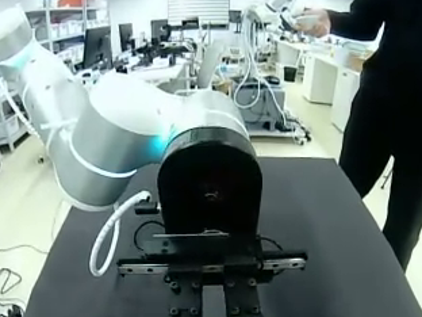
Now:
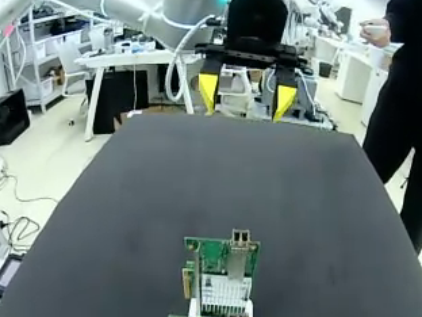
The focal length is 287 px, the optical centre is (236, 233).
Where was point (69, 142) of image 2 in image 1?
[41, 182]
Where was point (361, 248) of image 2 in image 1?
[359, 307]
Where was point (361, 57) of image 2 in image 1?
[326, 58]
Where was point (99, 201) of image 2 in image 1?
[73, 286]
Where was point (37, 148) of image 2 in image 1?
[10, 189]
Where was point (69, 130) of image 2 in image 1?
[39, 168]
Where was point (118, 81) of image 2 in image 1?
hidden
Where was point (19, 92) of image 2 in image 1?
out of view
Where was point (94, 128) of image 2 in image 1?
hidden
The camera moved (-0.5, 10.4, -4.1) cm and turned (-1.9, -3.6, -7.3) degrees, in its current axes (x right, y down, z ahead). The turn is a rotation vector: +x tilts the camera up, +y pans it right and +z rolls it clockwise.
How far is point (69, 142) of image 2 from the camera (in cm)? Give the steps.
In image 1: (41, 182)
Lens distortion: too large to triangulate
Depth ~ 226.7 cm
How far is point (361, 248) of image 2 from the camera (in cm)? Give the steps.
In image 1: (359, 307)
Lens distortion: too large to triangulate
Depth ~ 44.5 cm
